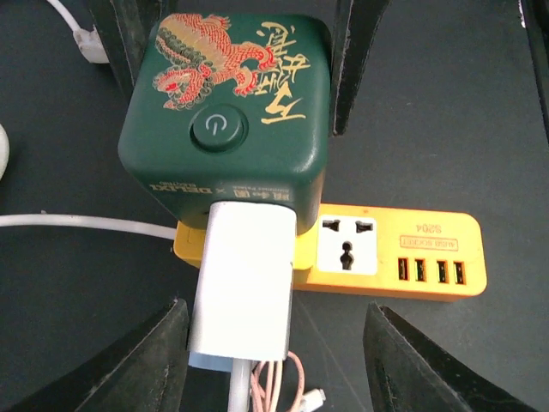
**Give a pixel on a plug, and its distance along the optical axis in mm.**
[242, 284], 89 millimeters

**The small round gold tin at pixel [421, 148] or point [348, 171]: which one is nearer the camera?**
Small round gold tin not visible

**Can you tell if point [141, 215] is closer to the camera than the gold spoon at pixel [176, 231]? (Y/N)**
Not visible

